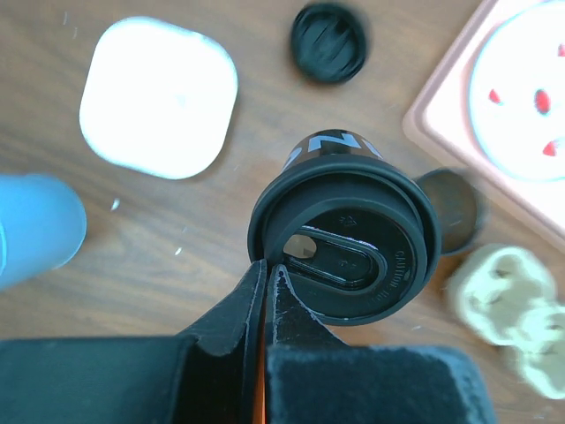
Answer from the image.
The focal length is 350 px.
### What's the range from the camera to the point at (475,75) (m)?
0.405 m from the camera.

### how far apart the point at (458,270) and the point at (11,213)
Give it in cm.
Looks like 45.1 cm.

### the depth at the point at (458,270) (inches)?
Somewhere near 16.2 in.

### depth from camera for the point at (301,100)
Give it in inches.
Somewhere near 16.1 in.

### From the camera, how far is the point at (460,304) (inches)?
Maybe 15.4 in.

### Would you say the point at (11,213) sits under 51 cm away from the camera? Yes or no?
Yes.

